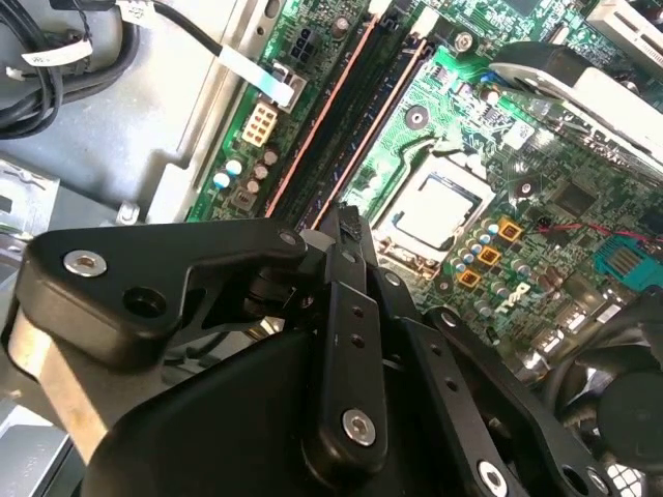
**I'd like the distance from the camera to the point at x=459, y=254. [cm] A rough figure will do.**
Looks like 24cm.

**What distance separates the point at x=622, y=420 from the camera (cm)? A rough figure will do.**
That's 19cm.

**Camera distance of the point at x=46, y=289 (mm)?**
63mm or so.

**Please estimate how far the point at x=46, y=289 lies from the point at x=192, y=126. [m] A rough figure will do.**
Roughly 0.18m in a straight line.

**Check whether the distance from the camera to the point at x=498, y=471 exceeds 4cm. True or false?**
true

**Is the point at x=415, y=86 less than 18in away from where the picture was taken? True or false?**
true

